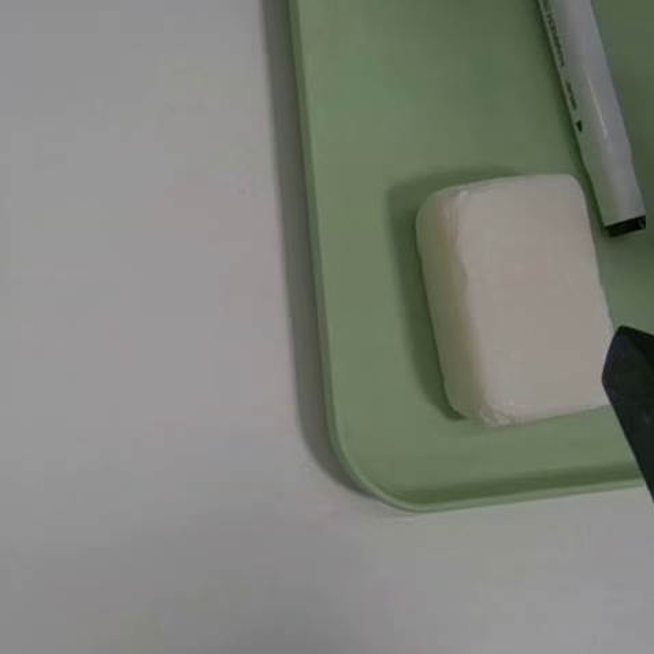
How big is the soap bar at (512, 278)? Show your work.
True span ≈ 8.4 cm
Endpoints: (493, 181), (540, 418)
Span in pixels = √((540 - 493)² + (418 - 181)²) = 242 px
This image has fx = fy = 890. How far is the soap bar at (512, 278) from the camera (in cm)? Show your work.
Depth = focal length × true span / span in pixels = 890 × 8.4 / 242 = 30.9 cm
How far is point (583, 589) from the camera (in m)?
0.335
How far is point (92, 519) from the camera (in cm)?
29.0
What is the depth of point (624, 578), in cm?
34.1
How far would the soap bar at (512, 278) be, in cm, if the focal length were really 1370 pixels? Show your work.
Depth = focal length × true span / span in pixels = 1370 × 8.4 / 242 = 47.6 cm
